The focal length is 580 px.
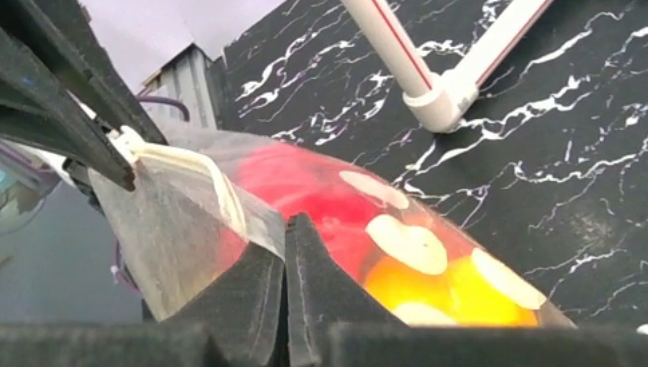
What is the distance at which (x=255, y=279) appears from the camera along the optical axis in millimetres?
98

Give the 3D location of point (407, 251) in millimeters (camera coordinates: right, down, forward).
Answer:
(26, 21, 189)

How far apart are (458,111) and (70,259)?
491mm

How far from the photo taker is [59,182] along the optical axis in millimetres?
812

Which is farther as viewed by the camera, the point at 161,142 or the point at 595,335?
the point at 161,142

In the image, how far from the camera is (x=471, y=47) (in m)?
0.522

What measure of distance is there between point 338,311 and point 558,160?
372 mm

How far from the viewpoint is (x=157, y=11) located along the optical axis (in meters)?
0.745

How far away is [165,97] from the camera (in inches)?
30.52

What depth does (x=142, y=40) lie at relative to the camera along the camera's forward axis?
2.522 ft

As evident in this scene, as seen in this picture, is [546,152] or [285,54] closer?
[546,152]

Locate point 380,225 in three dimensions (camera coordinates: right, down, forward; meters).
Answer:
(0.019, 0.014, 0.198)

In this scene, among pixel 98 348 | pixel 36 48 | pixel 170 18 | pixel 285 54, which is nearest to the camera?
pixel 98 348

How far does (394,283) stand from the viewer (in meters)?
0.175

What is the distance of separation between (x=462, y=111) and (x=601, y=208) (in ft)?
0.440

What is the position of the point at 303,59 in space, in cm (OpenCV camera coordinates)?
(-2.4, -14.1, 65.3)

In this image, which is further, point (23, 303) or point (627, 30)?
point (23, 303)

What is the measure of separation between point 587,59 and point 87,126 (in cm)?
38.7

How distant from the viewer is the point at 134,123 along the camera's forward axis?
20.4 centimetres

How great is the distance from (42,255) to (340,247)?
2.167 feet

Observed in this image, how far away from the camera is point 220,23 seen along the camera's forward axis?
78.1cm

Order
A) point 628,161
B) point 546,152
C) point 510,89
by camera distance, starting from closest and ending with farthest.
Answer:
point 628,161
point 546,152
point 510,89

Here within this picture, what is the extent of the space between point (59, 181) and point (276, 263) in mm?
802
